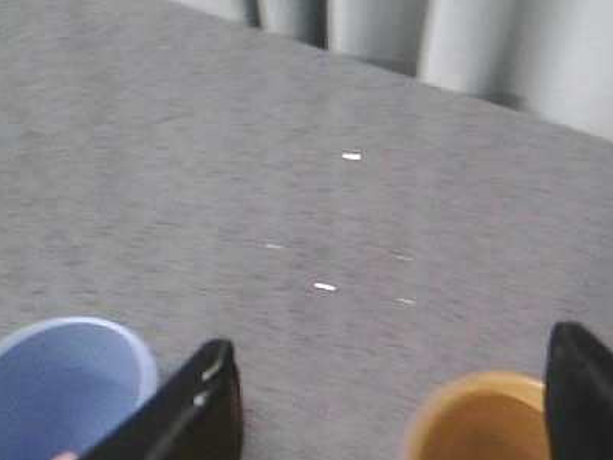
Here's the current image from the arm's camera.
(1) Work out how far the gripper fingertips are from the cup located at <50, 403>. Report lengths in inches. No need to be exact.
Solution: Approx. 12 inches
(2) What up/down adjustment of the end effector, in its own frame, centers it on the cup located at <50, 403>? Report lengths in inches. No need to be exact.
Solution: 6 inches down
